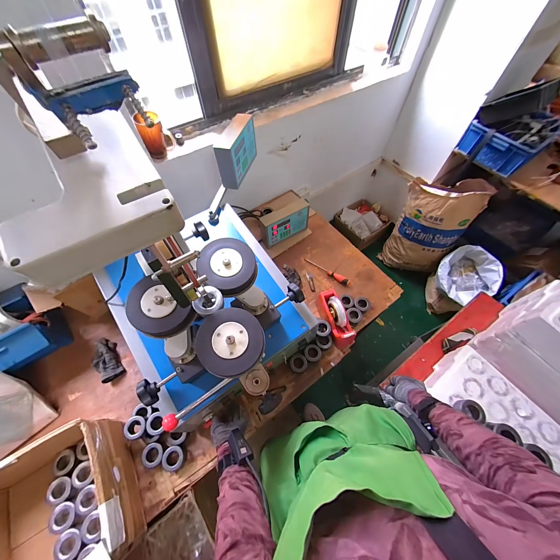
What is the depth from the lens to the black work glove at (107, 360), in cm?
84.2
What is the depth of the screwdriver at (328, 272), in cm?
102.9
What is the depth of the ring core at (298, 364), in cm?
84.3
